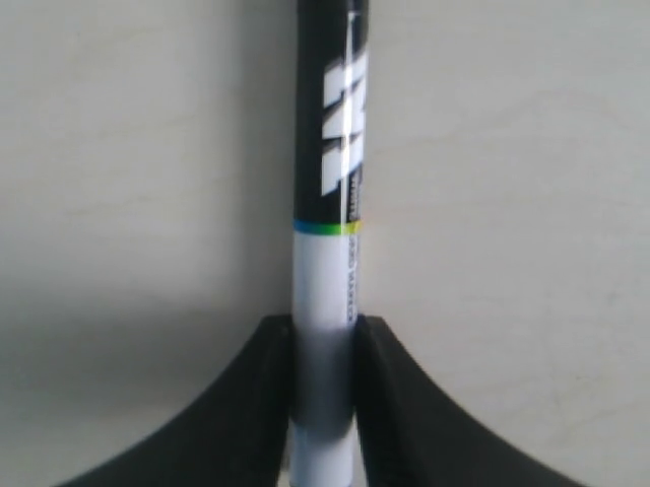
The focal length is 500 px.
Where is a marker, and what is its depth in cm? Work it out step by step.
Position in the image: (332, 25)
Endpoints: (293, 242), (358, 244)
Span in pixels = √((358 - 293)² + (244 - 242)²) = 65 px
Real span ≈ 1.3 cm
Distance = focal length × real span / span in pixels = 500 × 1.3 / 65 = 10.0 cm
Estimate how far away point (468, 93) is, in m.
0.11
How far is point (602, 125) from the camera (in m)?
0.11
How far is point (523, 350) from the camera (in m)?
0.12
